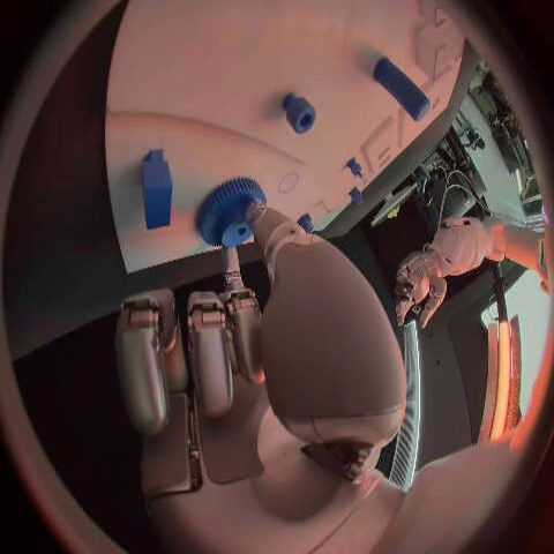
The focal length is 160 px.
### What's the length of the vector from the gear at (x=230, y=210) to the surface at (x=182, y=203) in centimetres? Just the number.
3.5

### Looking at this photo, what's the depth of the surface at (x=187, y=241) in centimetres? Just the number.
12.6

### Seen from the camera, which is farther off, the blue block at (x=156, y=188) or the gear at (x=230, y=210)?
gear

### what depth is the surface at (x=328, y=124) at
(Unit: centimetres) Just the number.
9.6

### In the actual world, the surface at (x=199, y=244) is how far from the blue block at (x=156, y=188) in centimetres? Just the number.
9.6

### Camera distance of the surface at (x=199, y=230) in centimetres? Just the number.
12.5

